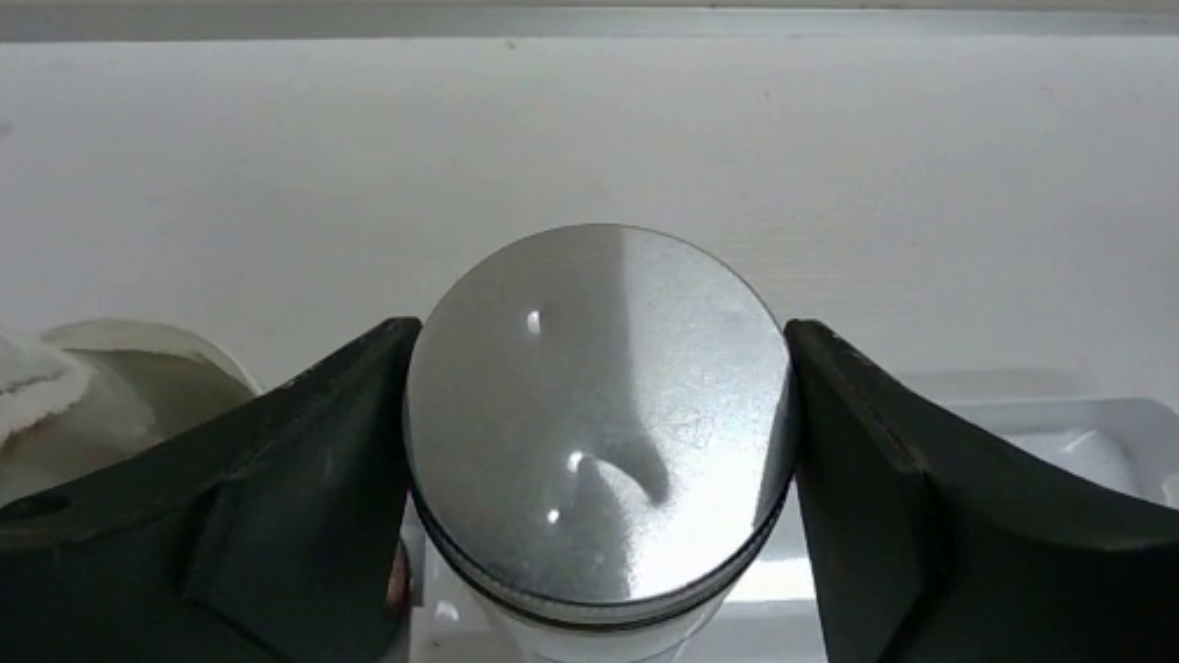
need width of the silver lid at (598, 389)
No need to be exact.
59 mm
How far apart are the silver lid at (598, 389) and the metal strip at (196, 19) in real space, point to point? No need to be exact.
354 mm
